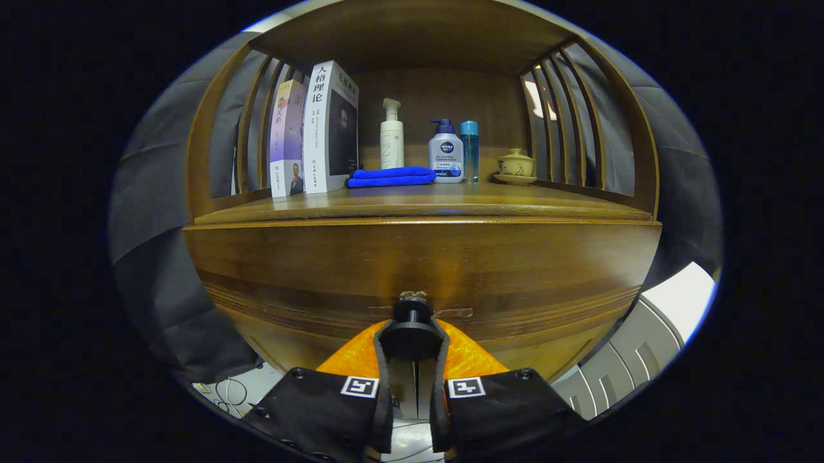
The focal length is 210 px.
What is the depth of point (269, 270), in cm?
14.8
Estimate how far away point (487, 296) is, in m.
0.142
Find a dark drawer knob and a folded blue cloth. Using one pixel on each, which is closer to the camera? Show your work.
Dark drawer knob: pixel (413, 310), depth ≈ 13.4 cm
Folded blue cloth: pixel (391, 177), depth ≈ 30.7 cm
Comparison: 13.4 < 30.7
Closer: dark drawer knob
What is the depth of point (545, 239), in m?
0.127
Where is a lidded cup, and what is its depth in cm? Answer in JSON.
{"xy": [515, 164], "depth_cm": 33.6}
